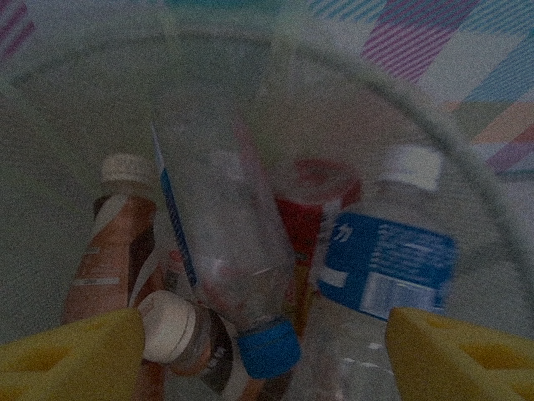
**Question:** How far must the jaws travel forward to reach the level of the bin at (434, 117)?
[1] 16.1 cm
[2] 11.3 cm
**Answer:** 2

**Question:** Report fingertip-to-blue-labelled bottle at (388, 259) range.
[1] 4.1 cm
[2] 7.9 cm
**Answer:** 2

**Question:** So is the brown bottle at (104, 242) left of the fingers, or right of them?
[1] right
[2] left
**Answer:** 2

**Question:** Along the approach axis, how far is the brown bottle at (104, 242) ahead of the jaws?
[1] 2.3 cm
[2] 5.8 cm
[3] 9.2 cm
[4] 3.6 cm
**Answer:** 3

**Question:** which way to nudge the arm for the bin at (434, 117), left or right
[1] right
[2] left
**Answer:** 1

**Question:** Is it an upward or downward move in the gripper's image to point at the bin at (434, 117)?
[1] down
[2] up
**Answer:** 2

